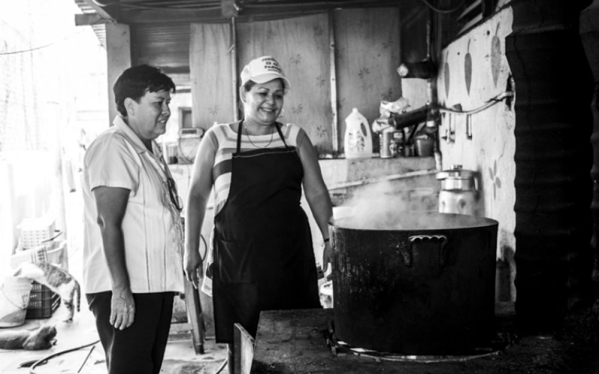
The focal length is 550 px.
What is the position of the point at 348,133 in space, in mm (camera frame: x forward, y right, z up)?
(5855, 523, 570)

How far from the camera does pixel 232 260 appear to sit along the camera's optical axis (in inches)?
128

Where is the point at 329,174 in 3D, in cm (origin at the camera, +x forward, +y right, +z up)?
(589, 32, 13)

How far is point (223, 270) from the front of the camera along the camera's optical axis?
3.29 meters

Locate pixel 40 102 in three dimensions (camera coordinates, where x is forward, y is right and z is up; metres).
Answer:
(9.56, -4.47, 1.47)

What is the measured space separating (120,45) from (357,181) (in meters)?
3.21

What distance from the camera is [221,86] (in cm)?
635

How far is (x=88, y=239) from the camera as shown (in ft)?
8.75

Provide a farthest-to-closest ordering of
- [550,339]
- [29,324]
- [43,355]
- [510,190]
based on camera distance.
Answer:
[29,324] → [43,355] → [510,190] → [550,339]

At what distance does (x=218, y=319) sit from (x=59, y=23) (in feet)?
23.5

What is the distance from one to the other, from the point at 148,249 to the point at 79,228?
10618 mm

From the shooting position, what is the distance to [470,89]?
457 centimetres

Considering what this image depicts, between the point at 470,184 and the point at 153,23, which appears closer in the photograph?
the point at 470,184

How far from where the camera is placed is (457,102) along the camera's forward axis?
496 cm

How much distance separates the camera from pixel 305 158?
343cm

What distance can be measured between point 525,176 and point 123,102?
1.91m

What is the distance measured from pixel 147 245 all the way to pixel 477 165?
2.85 m

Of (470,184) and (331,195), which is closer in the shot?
(470,184)

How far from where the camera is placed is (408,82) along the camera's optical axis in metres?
6.11

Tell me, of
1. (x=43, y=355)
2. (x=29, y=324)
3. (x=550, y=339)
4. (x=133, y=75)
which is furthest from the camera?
(x=29, y=324)

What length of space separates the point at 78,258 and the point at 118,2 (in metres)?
7.42

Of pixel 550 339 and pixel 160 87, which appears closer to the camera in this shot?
pixel 550 339

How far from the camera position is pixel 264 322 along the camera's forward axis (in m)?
2.69
